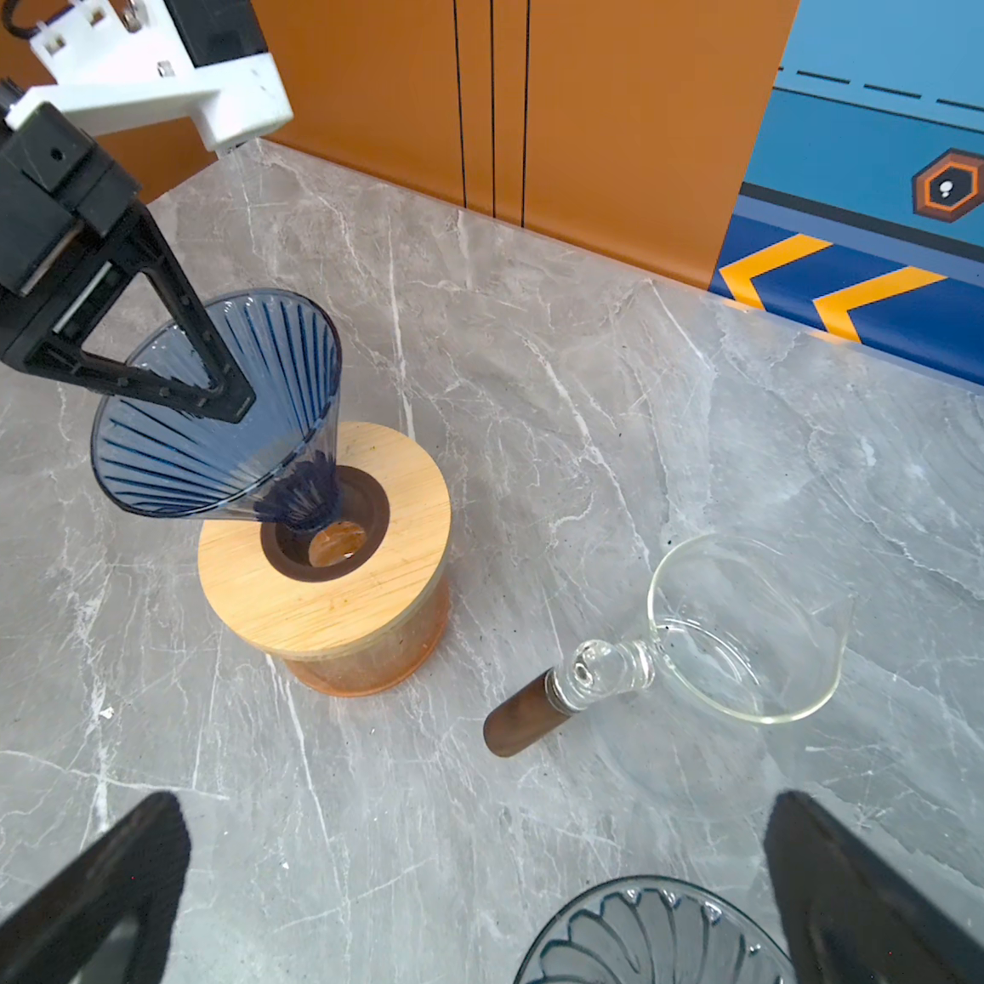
Okay so which is closer to the fingers, the blue dripper or the brown handle?
A. the brown handle B. the blue dripper
Answer: A
